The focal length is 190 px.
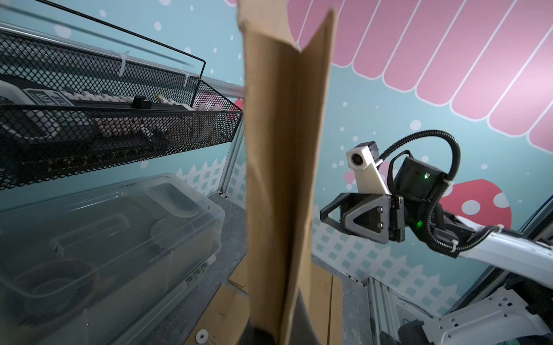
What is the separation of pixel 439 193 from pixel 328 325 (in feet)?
1.49

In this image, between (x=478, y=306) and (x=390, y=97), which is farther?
(x=390, y=97)

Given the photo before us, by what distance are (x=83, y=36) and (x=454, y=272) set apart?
112.9cm

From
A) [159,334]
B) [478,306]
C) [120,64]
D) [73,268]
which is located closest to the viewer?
[73,268]

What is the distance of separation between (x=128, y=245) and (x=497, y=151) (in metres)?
0.93

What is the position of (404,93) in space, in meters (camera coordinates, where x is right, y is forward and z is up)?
(0.404, 0.621, 0.222)

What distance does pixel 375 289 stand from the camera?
72.9 cm

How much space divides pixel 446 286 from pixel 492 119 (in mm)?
550

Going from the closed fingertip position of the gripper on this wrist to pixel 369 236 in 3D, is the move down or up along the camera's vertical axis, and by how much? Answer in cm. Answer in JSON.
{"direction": "down", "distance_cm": 4.0}

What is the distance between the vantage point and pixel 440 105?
1.947 feet

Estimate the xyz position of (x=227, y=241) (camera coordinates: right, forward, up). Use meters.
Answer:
(-0.175, 0.659, -0.235)

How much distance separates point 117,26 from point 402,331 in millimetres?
841

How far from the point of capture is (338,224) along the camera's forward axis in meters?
0.30

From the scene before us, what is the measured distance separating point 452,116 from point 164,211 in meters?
0.81

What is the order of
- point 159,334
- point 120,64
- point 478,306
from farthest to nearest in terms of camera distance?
point 478,306 > point 159,334 > point 120,64

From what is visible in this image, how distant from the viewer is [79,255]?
0.834 feet

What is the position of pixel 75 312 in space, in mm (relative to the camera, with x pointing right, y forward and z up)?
(-224, 212, -150)

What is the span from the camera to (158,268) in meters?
0.30

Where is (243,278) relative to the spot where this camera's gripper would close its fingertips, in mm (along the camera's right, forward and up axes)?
(-102, 462, -251)

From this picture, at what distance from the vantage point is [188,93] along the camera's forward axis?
48.4cm

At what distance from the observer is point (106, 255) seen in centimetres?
26.8

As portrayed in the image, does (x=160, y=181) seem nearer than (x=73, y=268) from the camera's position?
No

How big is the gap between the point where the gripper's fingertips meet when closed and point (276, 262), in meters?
0.04

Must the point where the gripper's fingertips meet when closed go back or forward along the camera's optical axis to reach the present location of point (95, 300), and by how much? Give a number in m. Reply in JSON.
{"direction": "forward", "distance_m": 0.133}

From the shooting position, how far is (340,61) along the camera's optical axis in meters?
0.67

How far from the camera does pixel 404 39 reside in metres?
0.59

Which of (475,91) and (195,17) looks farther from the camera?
(475,91)
